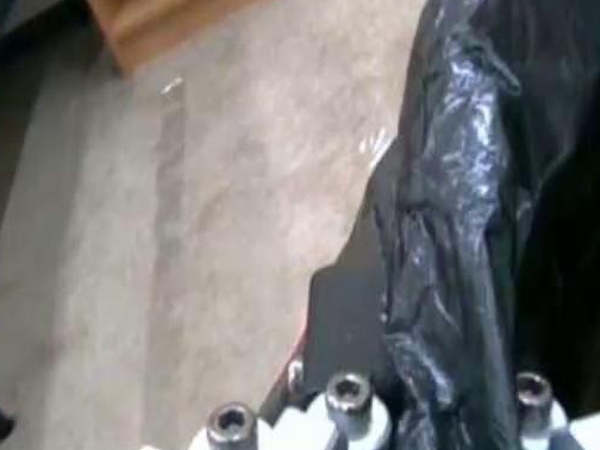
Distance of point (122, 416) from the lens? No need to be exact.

0.67 m

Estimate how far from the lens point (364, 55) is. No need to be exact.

0.92 m

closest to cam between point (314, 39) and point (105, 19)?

point (314, 39)

